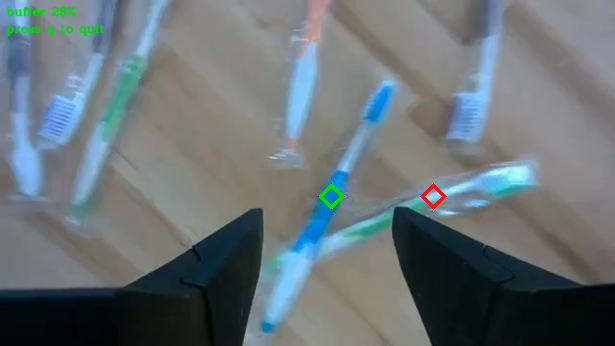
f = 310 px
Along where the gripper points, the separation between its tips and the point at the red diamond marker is 9.2 cm.
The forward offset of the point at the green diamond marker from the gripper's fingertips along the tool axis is 8.9 cm.
